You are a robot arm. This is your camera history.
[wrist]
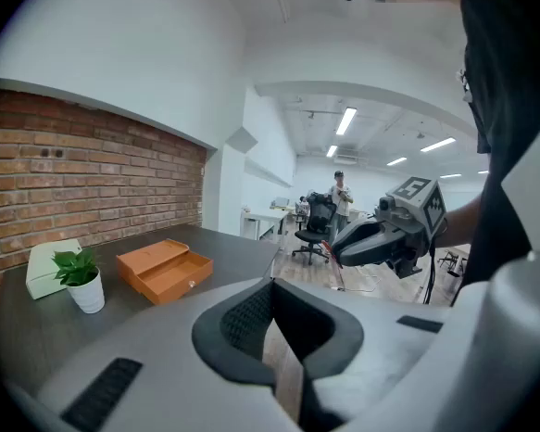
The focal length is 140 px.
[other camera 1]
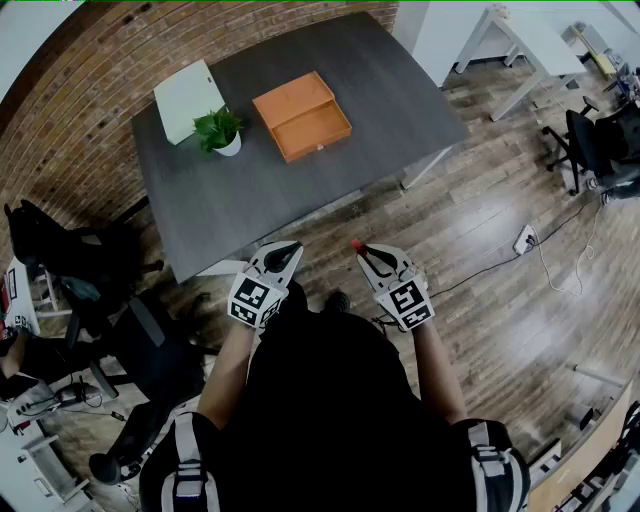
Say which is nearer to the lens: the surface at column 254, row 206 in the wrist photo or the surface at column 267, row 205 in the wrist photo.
surface at column 254, row 206 in the wrist photo
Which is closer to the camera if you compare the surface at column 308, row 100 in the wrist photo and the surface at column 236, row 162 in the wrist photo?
surface at column 236, row 162 in the wrist photo
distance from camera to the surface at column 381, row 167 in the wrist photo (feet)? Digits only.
15.8
